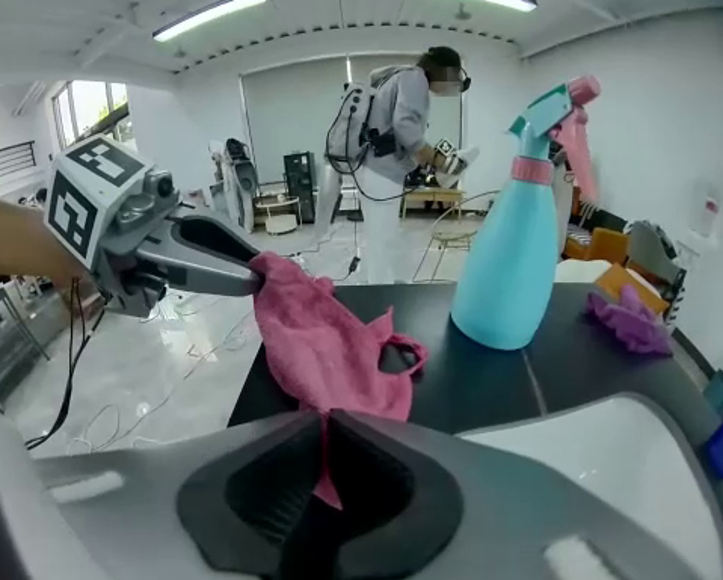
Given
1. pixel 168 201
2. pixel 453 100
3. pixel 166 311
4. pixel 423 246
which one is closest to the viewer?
pixel 168 201

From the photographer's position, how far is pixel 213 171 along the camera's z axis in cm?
333.0

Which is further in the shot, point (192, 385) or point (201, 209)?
point (192, 385)

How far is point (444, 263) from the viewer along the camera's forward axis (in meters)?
2.229

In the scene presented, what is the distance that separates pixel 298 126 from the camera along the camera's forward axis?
10.367ft

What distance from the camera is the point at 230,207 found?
300.6 cm

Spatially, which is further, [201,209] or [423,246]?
[423,246]

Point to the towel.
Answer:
(317,342)

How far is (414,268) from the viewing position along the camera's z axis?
7.108 feet

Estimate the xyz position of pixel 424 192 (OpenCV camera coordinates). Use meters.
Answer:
(1.036, -1.542, 3.511)

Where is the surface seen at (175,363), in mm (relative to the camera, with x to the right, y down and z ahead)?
(-1128, 456, 1087)

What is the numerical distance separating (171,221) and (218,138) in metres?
4.476

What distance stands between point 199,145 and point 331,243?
316.7 centimetres

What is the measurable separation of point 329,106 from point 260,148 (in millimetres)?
1348

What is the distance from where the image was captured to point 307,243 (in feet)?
9.036

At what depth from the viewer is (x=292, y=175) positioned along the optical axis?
10.323ft

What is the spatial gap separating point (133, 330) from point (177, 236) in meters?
2.057

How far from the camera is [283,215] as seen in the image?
3152mm
